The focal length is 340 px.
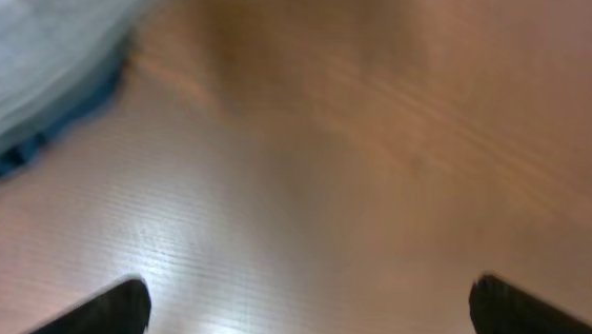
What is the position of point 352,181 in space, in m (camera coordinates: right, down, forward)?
(0.047, 0.012, 0.278)

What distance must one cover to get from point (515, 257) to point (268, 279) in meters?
0.245

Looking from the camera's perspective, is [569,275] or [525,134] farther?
[569,275]

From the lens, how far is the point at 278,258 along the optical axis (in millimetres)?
277

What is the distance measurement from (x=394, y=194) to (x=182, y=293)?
0.619ft

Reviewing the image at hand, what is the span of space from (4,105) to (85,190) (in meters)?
0.078

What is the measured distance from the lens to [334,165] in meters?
0.273

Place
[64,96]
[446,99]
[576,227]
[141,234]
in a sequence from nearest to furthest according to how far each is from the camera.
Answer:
[64,96] → [141,234] → [446,99] → [576,227]

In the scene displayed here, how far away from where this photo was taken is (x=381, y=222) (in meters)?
0.290

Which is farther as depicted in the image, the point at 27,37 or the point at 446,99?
the point at 446,99

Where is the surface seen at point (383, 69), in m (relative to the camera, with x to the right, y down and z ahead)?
(0.069, -0.077, 0.266)

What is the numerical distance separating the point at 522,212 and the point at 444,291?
0.107 metres

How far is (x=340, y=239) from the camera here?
11.20 inches

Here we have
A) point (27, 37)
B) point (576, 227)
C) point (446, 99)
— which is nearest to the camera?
point (27, 37)

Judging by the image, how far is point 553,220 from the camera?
1.073ft

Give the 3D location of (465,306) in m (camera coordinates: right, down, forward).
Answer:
(0.166, 0.136, 0.324)

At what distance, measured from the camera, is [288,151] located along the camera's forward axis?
0.263 metres

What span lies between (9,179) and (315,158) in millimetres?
207

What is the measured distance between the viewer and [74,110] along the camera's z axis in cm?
21.8

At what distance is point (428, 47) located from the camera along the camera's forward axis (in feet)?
0.887

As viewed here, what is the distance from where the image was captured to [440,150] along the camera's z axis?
0.946 feet

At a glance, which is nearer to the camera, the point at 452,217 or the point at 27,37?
the point at 27,37

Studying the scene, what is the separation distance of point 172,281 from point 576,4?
0.413 meters
